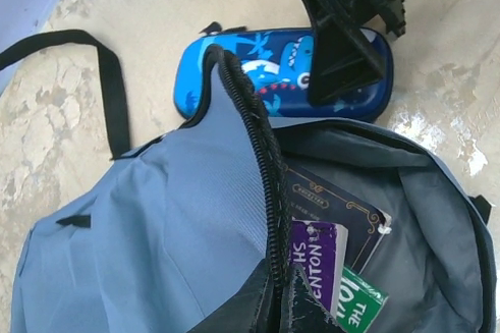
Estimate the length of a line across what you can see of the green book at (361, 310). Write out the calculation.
True size ≈ 3.3 cm
Endpoints: (339, 295), (374, 319)
Apparent size = √((374 − 339)² + (319 − 295)²) = 42 px
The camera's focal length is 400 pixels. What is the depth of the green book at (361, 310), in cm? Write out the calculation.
Distance = focal length × true size / apparent size = 400 × 3.3 / 42 = 31.4 cm
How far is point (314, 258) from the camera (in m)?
0.295
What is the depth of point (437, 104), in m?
0.385
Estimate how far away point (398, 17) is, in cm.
30.8
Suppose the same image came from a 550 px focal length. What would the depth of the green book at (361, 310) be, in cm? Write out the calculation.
Distance = focal length × true size / apparent size = 550 × 3.3 / 42 = 43.2 cm
